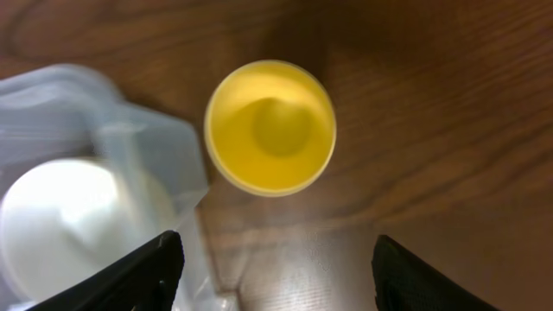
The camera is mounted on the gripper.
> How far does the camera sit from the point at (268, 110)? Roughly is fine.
0.24 m
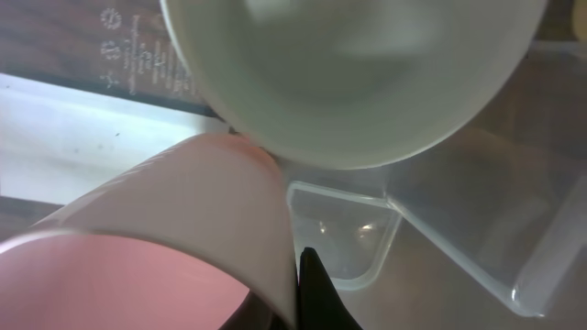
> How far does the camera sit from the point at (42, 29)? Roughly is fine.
0.15 m
